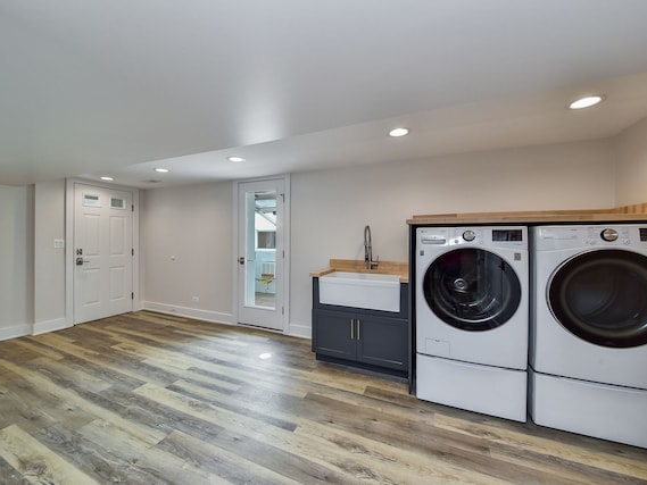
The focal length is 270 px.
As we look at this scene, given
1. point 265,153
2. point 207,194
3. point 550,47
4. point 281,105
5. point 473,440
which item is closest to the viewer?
point 550,47

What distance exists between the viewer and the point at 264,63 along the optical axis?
105 cm

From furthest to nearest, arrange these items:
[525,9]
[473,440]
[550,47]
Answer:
[473,440] → [550,47] → [525,9]

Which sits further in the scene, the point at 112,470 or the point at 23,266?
the point at 23,266

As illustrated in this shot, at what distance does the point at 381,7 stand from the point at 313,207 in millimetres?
2773

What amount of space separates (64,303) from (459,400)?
4.99 meters

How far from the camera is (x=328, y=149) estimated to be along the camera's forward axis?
2.65 m

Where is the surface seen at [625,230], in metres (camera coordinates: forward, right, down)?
(1.74, 1.80, -0.08)

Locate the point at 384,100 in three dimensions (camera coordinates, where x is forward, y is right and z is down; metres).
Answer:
(1.38, 0.30, -0.70)

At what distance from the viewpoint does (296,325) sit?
3.63 meters

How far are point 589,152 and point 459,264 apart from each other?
5.53 ft

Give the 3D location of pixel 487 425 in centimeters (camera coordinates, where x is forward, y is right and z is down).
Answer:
(196, 112, 126)

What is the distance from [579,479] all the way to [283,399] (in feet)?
5.88

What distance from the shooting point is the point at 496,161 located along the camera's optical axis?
9.23 feet

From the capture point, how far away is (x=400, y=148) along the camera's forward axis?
271 cm

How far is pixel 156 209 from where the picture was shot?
463cm

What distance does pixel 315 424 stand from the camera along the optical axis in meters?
1.88

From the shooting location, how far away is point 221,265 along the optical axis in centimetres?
415

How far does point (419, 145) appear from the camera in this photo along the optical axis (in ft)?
8.65

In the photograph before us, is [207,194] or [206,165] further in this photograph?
[207,194]

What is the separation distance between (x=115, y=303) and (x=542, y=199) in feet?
19.4

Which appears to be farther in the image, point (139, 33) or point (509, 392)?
point (509, 392)

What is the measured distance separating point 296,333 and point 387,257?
5.14 feet
